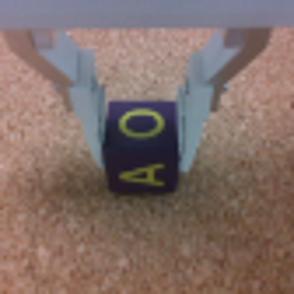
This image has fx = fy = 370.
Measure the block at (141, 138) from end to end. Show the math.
Physical size: about 4.6 cm
Opposite edges: (141, 103), (141, 190)
Apparent size = 190 - 103 = 87 px
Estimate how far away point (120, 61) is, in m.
0.27
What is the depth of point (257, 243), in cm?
17.4
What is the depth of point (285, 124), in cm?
22.4
